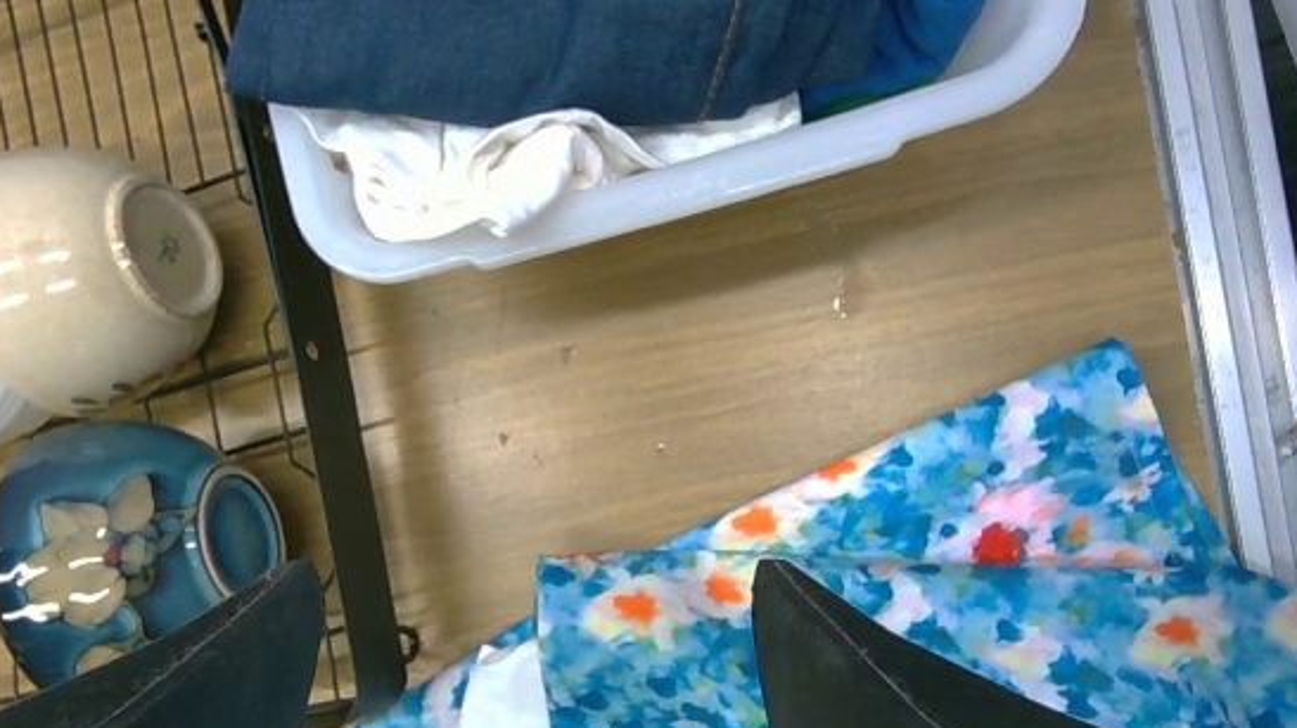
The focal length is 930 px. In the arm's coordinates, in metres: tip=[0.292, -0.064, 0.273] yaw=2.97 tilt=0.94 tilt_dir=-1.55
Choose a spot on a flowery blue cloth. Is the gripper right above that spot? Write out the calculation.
Flowery blue cloth: pixel (1025, 537)
Where the gripper would land: (711, 532)
Offset right in the image ≈ 0.123 m
Offset up in the image ≈ -0.002 m
Image right, in the arm's axes = (cos(yaw), sin(yaw)) = (cos(2.97), sin(2.97)) = (-0.985, 0.171)
Image up, in the arm's axes = (-sin(yaw), cos(yaw)) = (-0.171, -0.985)
Move = offset right * image right + offset up * image up = 0.123 * (-0.985, 0.171) + (-0.002) * (-0.171, -0.985) = (-0.121, 0.023) m
Target = tip + move = (0.292, -0.064) + (-0.121, 0.023) = (0.171, -0.041) m
Distance to move = sqrt((-0.121)^2 + 0.023^2) = 0.123 m
Lined up (within 0.02 m)? 0.123 >= 0.02, so no
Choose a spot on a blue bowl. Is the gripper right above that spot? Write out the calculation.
Blue bowl: pixel (124, 527)
Where the gripper would land: (711, 532)
Offset right in the image ≈ -0.199 m
Offset up in the image ≈ 0.006 m
Image right, in the arm's axes = (cos(yaw), sin(yaw)) = (cos(2.97), sin(2.97)) = (-0.985, 0.171)
Image up, in the arm's axes = (-sin(yaw), cos(yaw)) = (-0.171, -0.985)
Move = offset right * image right + offset up * image up = -0.199 * (-0.985, 0.171) + 0.006 * (-0.171, -0.985) = (0.195, -0.040) m
Target = tip + move = (0.292, -0.064) + (0.195, -0.040) = (0.487, -0.104) m
Distance to move = sqrt(0.195^2 + (-0.040)^2) = 0.199 m
Lined up (within 0.02 m)? 0.199 >= 0.02, so no
